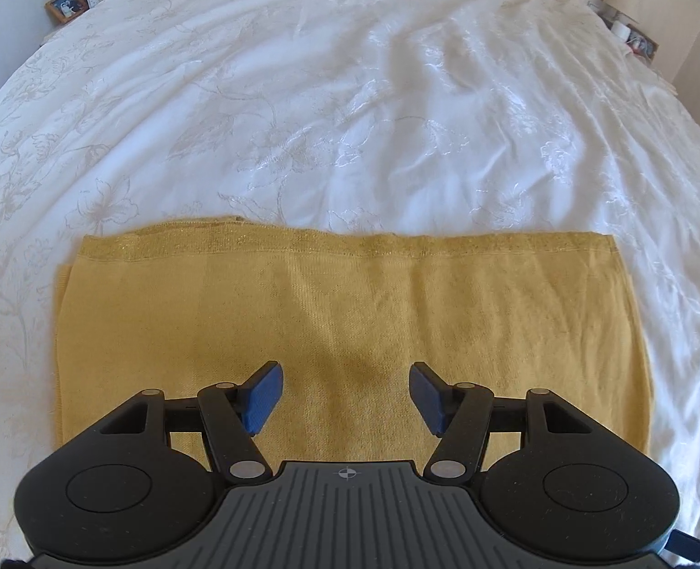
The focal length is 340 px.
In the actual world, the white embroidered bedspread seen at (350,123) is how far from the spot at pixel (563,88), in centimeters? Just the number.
36.4
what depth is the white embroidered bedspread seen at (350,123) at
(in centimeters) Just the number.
25.6
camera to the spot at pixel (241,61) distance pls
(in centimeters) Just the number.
29.5
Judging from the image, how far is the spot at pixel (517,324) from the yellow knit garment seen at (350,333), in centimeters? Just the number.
10.1
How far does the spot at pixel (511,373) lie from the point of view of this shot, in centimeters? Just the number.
17.3
